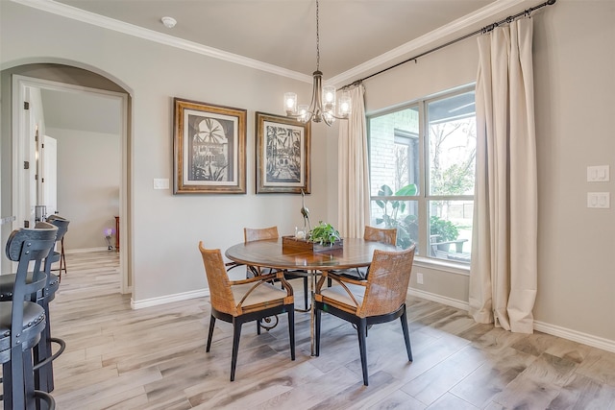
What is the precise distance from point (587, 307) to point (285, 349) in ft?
7.37

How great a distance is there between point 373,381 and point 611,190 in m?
2.11

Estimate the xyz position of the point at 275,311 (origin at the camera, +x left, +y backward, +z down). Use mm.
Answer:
(214, -2055, 708)

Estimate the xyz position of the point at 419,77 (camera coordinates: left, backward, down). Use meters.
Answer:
(-1.21, -3.34, -1.38)

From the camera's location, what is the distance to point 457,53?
3.00 m

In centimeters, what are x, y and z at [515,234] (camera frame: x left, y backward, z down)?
(-168, -250, 24)

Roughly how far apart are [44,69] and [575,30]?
183 inches

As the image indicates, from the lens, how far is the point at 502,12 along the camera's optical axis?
2.62 metres

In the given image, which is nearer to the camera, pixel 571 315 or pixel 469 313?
pixel 571 315

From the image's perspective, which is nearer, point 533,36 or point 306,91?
point 533,36

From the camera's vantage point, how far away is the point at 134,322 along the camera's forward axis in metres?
2.77

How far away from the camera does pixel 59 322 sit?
2750 mm

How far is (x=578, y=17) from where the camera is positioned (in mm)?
2281

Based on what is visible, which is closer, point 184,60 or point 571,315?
point 571,315

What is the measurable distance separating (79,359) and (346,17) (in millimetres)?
3456

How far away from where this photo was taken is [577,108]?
2307 mm

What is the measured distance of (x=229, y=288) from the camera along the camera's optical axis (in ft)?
6.14

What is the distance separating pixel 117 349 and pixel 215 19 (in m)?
2.90

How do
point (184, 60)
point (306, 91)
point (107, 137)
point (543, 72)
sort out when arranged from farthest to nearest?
point (107, 137) > point (306, 91) > point (184, 60) > point (543, 72)

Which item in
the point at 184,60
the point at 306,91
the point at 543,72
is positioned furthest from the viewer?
the point at 306,91

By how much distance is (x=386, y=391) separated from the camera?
1.76 m

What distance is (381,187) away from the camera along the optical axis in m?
3.96

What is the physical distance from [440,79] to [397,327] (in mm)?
2454
